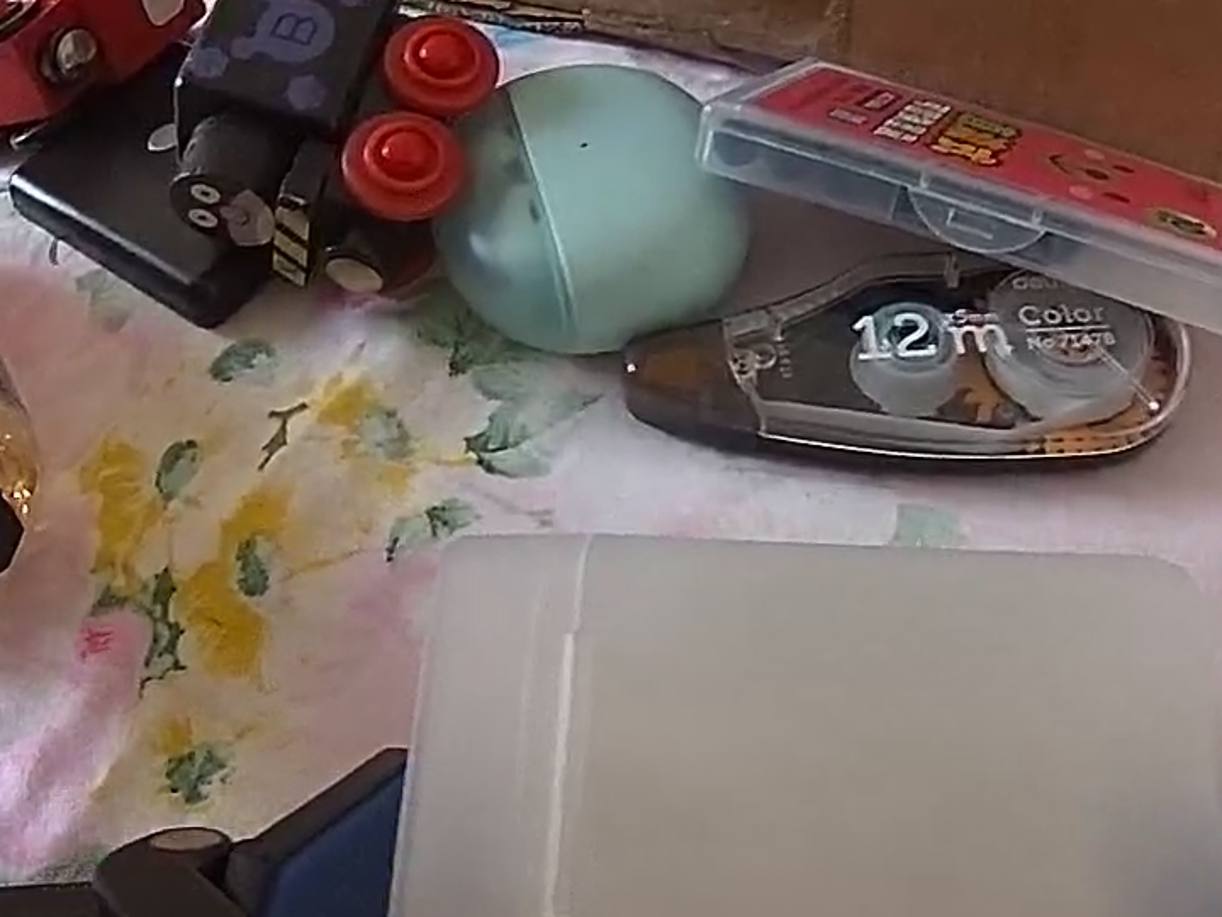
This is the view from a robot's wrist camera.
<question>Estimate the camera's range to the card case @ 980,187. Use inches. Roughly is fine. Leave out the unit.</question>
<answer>7</answer>
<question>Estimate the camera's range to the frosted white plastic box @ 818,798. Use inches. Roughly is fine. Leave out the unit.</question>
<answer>4</answer>
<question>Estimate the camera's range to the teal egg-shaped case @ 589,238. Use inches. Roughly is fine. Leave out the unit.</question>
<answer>7</answer>
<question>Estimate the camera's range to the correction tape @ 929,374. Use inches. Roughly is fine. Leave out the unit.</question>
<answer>7</answer>
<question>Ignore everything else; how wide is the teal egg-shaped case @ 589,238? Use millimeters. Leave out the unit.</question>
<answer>44</answer>
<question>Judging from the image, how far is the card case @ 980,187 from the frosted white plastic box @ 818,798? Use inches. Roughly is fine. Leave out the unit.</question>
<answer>4</answer>
